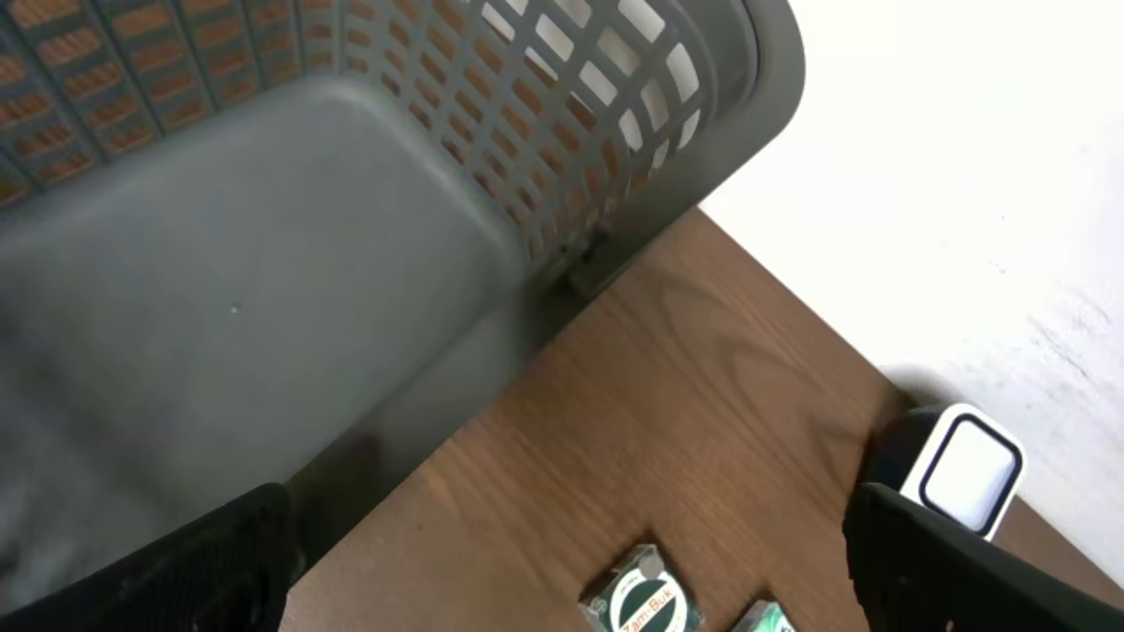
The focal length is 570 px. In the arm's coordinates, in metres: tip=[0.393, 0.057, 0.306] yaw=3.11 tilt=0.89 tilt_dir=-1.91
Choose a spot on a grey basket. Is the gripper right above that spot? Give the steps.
Grey basket: pixel (338, 186)
Spot straight below the gripper: (391, 536)
Gap right in the picture ≈ -0.066 m
Gap up in the picture ≈ 0.223 m
Picture right, in the arm's axes = (cos(yaw), sin(yaw)) = (cos(3.11), sin(3.11)) = (-1.000, 0.032)
Picture up, in the arm's axes = (-sin(yaw), cos(yaw)) = (-0.032, -1.000)
Move = gap right × picture right + gap up × picture up = -0.066 × (-1.000, 0.032) + 0.223 × (-0.032, -1.000) = (0.059, -0.225) m
Target = tip + move = (0.393, 0.057) + (0.059, -0.225) = (0.452, -0.168) m
Distance to move = √(0.059² + (-0.225)²) = 0.233 m
Lined up (within 0.02 m)? 0.233 ≥ 0.02, so no
